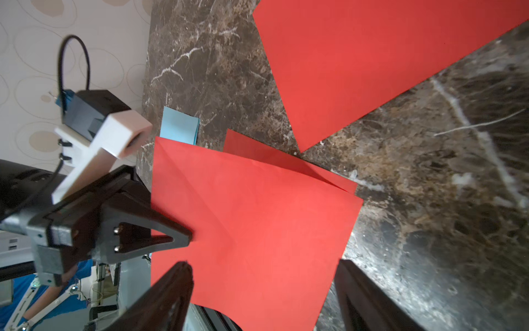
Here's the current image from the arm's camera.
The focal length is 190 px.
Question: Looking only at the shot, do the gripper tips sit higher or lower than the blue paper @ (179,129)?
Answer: Lower

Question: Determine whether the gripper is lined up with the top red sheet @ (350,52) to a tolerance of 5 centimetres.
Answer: No

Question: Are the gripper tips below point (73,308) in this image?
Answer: No

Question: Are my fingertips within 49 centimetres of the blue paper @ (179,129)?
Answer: Yes

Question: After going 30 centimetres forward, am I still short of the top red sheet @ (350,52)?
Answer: No

